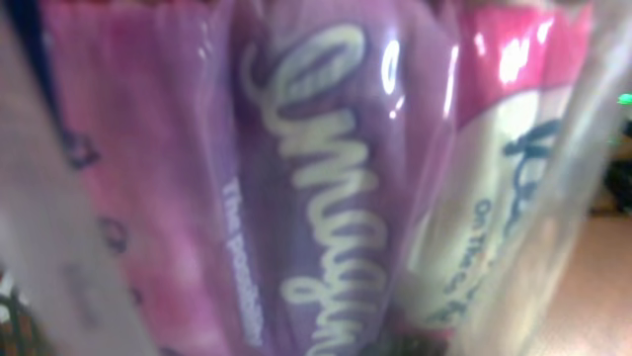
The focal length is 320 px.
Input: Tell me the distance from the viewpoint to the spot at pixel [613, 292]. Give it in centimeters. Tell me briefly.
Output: Its depth is about 49.8 cm.
